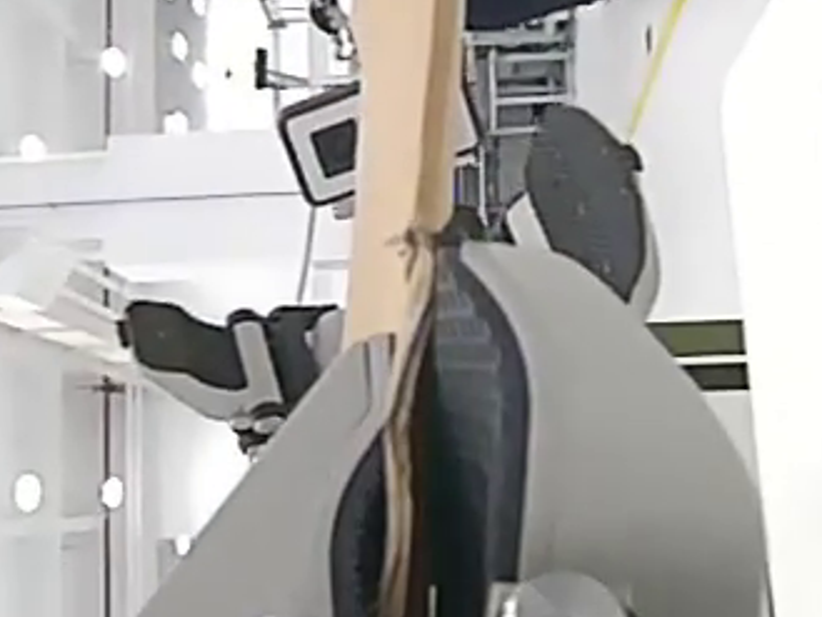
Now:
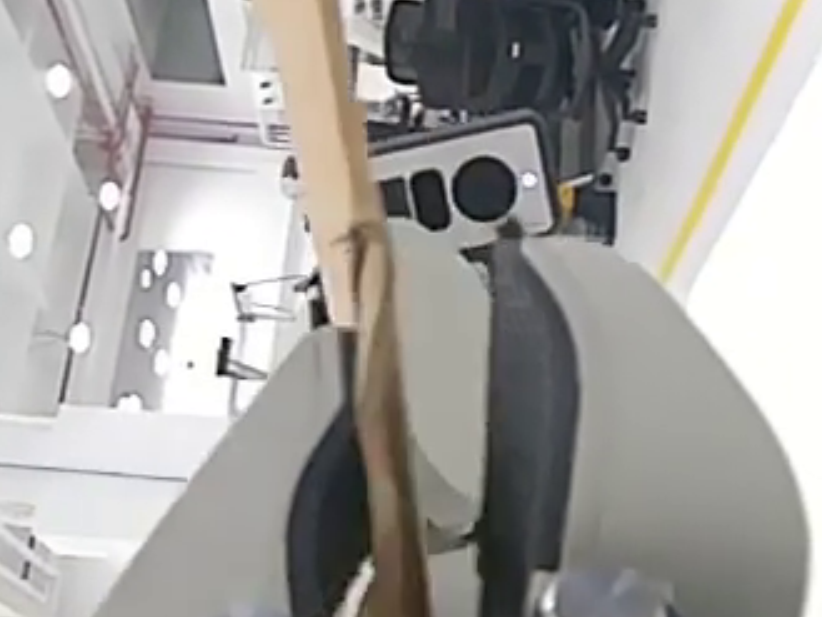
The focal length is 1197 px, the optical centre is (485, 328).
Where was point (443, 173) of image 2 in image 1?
moved
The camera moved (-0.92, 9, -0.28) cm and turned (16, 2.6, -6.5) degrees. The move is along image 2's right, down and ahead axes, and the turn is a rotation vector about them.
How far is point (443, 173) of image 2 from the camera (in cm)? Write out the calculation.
Match in image 1: it moved, so can't triangulate
Depth by eye ≈ 31.6 cm
